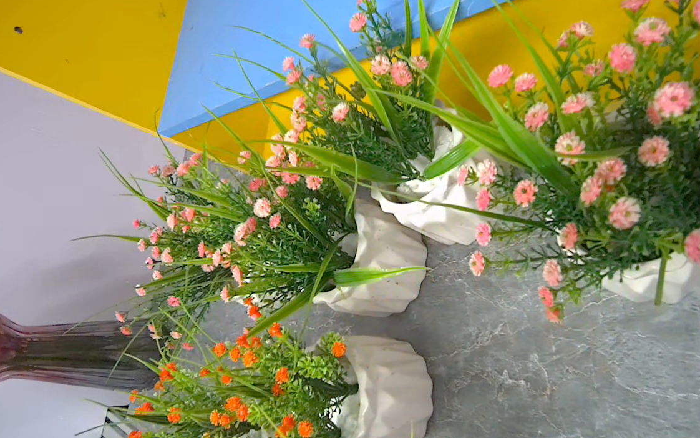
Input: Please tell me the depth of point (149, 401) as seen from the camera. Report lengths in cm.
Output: The distance from the camera to point (149, 401) is 31.2 centimeters.
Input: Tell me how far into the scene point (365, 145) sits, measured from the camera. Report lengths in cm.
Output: Measured from the camera, point (365, 145) is 24.7 centimeters away.
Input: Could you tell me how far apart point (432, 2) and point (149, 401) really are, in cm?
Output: The Euclidean distance from point (432, 2) to point (149, 401) measures 31.2 centimeters.
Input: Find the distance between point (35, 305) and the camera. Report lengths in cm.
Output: Point (35, 305) is at a depth of 70.1 centimeters.
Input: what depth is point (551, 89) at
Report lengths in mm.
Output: In this image, the depth of point (551, 89) is roughly 162 millimeters.
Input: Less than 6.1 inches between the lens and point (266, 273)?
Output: No
